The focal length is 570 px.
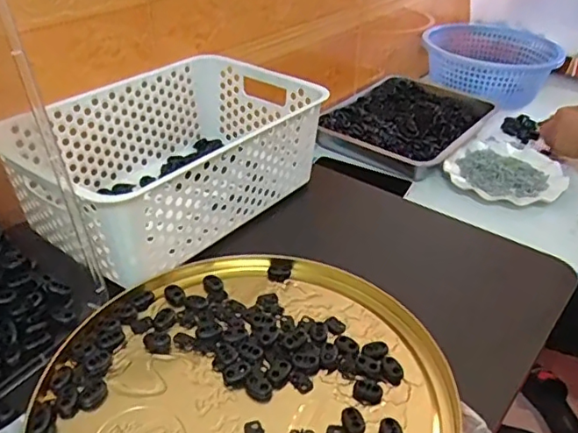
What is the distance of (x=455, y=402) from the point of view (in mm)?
413

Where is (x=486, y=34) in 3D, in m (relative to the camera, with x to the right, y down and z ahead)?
(0.453, -0.417, 1.290)

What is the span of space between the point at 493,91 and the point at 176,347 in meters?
0.925

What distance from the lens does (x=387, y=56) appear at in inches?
50.16

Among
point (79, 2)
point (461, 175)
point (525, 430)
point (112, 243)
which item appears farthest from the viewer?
point (525, 430)

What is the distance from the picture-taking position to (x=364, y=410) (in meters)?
0.411

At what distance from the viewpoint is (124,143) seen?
679mm

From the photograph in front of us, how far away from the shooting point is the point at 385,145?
0.939 metres

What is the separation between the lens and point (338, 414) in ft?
1.330

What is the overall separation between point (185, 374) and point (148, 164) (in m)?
0.346

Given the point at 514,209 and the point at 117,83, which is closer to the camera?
the point at 117,83

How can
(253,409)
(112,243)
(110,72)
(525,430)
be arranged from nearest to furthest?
(253,409), (112,243), (110,72), (525,430)

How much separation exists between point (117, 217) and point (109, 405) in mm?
148

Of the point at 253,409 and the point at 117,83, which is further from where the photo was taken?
the point at 117,83

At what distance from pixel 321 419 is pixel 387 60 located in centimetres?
102.6

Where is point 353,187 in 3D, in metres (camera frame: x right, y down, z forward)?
(0.078, -0.036, 0.686)

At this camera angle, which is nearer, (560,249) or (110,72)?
(110,72)

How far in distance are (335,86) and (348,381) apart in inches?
29.02

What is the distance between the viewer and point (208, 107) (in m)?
0.758

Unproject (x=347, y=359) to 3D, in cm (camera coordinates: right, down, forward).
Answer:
(4.6, 11.2, 44.4)

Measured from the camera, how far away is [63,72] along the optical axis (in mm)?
595

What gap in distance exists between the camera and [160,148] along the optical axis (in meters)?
0.722

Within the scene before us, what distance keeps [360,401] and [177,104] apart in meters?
0.458
